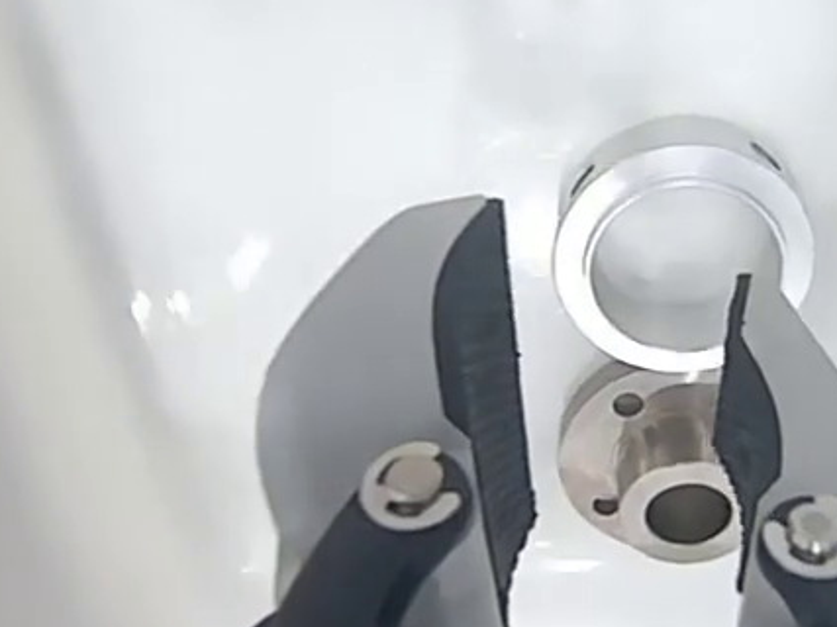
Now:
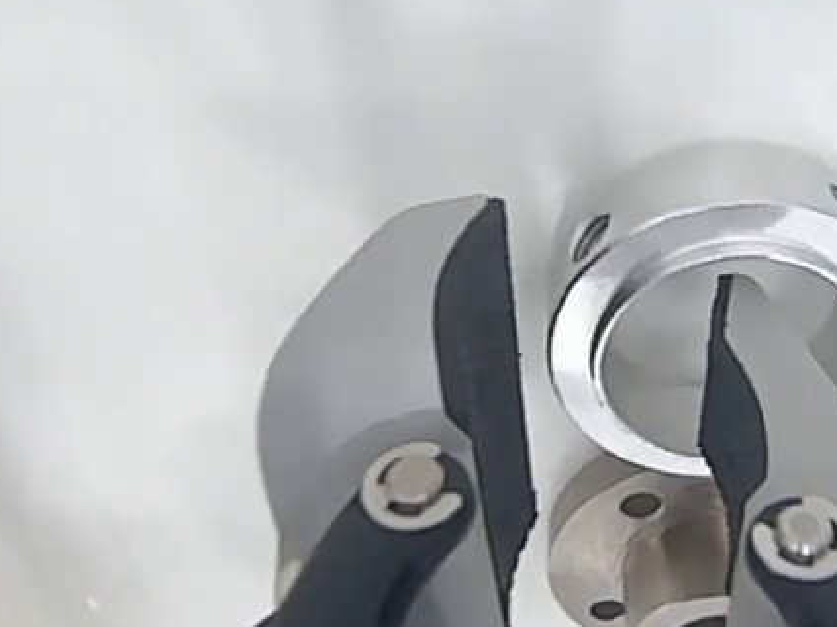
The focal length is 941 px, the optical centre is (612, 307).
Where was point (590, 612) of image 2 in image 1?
[592, 507]
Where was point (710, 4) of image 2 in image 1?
[661, 14]
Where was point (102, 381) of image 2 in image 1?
[229, 301]
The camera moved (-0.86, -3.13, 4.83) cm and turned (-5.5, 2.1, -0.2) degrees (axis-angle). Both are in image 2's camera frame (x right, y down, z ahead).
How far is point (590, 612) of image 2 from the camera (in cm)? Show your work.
Same point in image 1: (592, 507)
Lens distortion: small
Without the rotation = (592, 507) rotated by (5.5, -2.1, 0.2) degrees = (557, 414)
Disparity in y = 414 − 612 = -198 px
Pixels from centre = 414 − 307 = 107 px
Depth = (focal length × move down − pixels from centre × move ahead) ÷ disparity = (941 × (-3.13) − 107 × 4.83) ÷ (-198) = (-2945.33 − 516.81) ÷ (-198) = -3462.14 ÷ (-198) = 17.5 cm
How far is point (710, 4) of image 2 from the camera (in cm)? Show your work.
Same point in image 1: (661, 14)
Lens distortion: small
Without the rotation = (661, 14) rotated by (5.5, -2.1, 0.2) degrees = (629, -88)
Disparity in y = -88 − 4 = -92 px
Pixels from centre = -88 − 307 = -395 px
Depth = (focal length × move down − pixels from centre × move ahead) ÷ disparity = (941 × (-3.13) − (-395) × 4.83) ÷ (-92) = (-2945.33 − (-1907.85)) ÷ (-92) = -1037.48 ÷ (-92) = 11.3 cm
